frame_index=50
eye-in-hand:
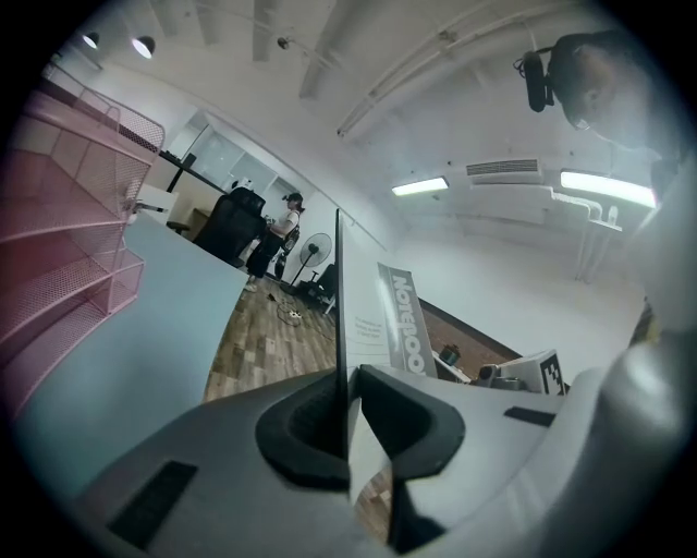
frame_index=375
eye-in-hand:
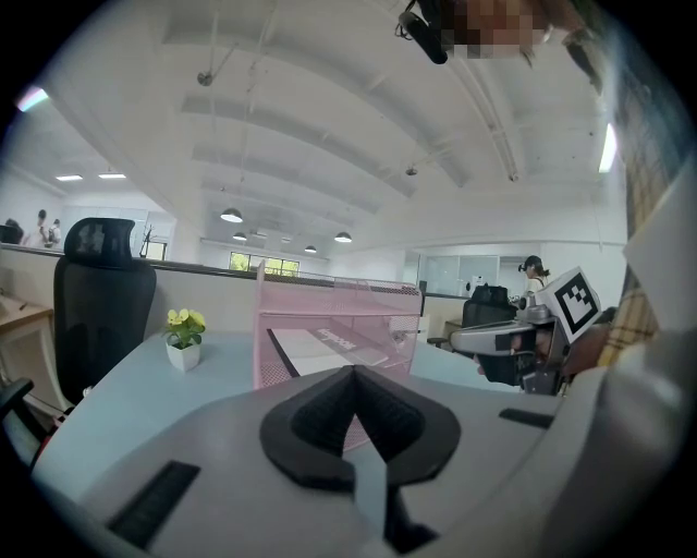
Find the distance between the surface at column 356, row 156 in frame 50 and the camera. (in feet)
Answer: Around 10.6 feet
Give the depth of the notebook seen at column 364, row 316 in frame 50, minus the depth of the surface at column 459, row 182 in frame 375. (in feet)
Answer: -9.2 feet
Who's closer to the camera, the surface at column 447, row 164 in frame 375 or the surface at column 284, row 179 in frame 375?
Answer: The surface at column 447, row 164 in frame 375
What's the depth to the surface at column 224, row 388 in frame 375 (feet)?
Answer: Around 0.9 feet
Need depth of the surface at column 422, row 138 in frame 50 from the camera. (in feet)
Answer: Around 6.8 feet
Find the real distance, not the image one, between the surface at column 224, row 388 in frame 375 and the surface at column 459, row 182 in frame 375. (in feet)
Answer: Around 14.6 feet
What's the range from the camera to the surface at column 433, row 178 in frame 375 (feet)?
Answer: Around 10.2 feet
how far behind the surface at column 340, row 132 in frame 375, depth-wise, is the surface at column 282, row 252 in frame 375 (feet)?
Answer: Around 10.3 feet
